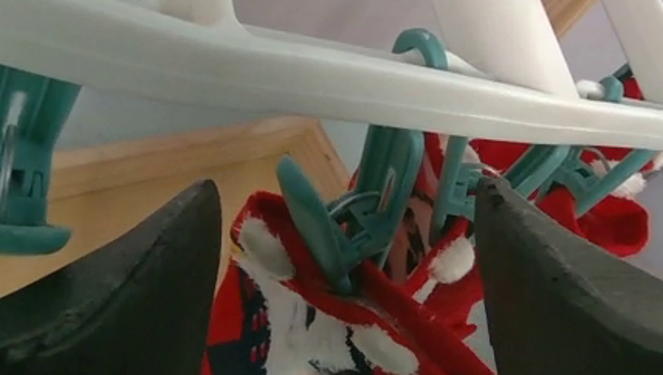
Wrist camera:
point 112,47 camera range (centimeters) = 8.6
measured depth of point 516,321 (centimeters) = 10.9
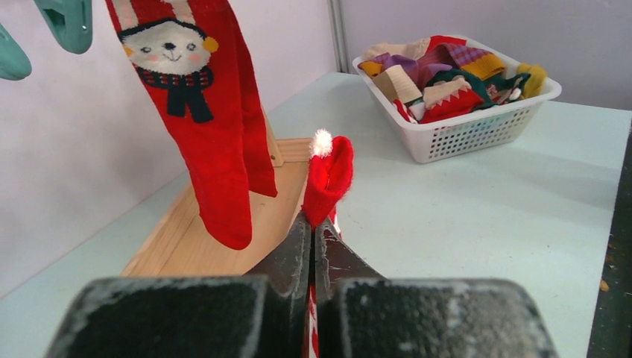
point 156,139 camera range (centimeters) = 62.5
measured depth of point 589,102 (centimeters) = 66.9
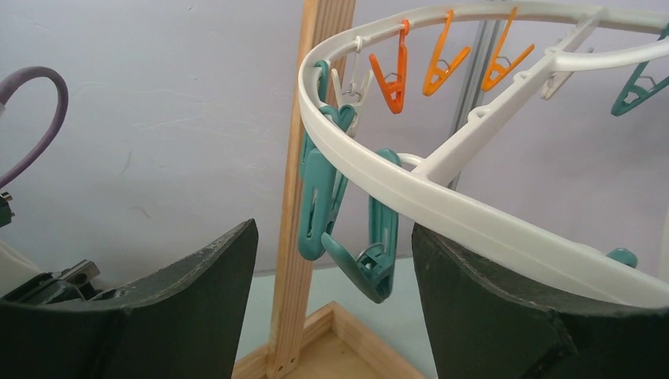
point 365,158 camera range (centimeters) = 12.9
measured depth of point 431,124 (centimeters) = 68.5
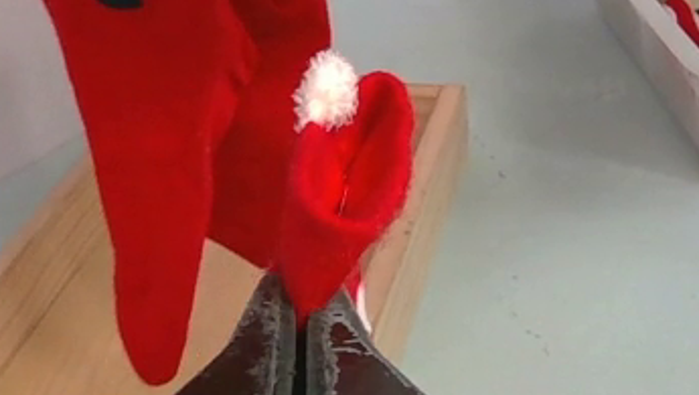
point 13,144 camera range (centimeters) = 65.4
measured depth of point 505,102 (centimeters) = 65.7
